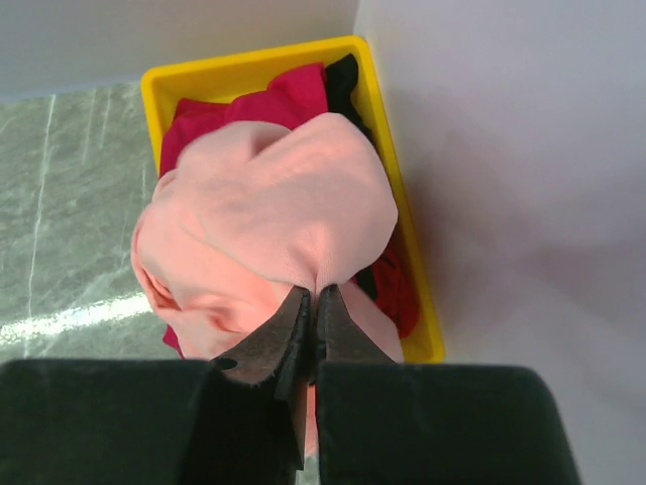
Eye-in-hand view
* **camera-to-crimson-red t-shirts located at (264, 106) distance (cm):** 41.0
